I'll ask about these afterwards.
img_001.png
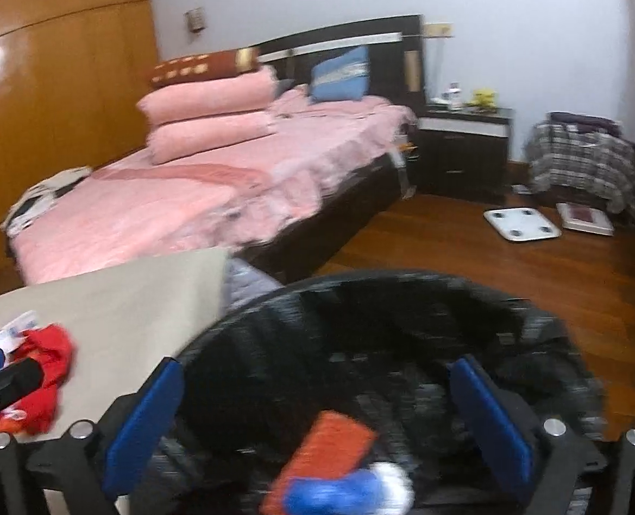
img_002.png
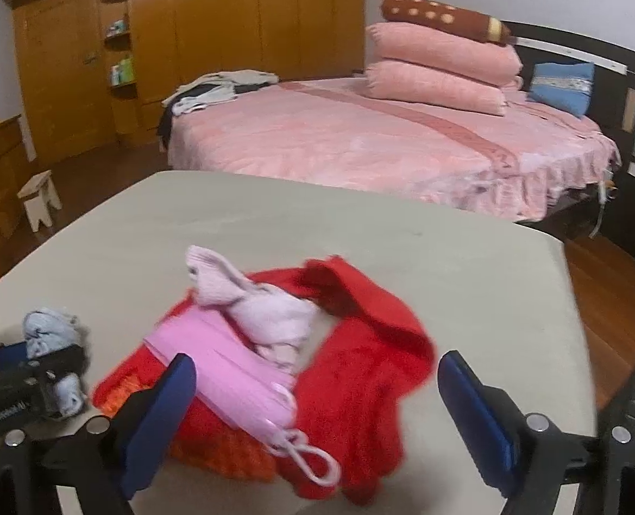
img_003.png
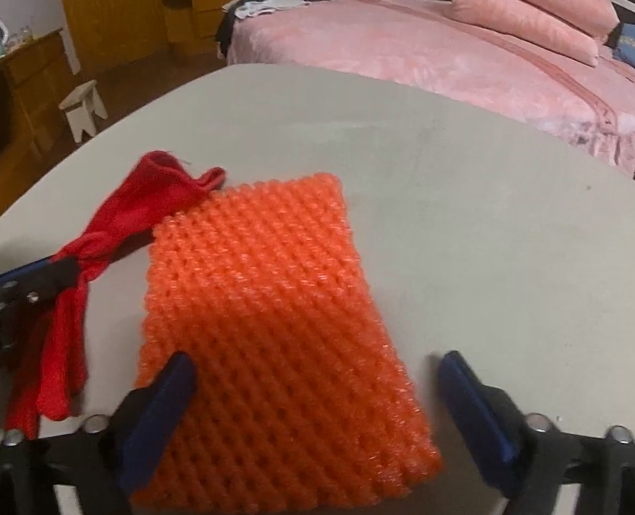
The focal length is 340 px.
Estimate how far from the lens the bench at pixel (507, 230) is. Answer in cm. 16.4 cm.
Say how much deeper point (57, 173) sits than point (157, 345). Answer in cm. 12.3 cm.
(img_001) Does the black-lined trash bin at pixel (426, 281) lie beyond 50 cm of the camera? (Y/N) N.
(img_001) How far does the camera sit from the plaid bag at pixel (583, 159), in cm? 120.0 cm.
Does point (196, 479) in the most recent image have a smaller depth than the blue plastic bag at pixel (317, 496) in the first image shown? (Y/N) Y.
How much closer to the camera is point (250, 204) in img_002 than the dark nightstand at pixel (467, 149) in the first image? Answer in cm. 111.1 cm.
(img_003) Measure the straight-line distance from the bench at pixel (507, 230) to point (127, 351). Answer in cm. 20.1 cm.
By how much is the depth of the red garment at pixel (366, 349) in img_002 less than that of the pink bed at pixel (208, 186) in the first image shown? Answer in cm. 75.8 cm.
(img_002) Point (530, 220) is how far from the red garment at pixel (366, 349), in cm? 90.6 cm.
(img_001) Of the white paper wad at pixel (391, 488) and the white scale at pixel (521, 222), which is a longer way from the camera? The white scale.
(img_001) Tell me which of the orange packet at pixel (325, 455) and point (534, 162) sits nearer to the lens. The orange packet at pixel (325, 455).
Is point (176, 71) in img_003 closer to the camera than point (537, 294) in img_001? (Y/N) N.
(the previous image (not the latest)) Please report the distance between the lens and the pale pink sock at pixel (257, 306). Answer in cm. 17.3 cm.
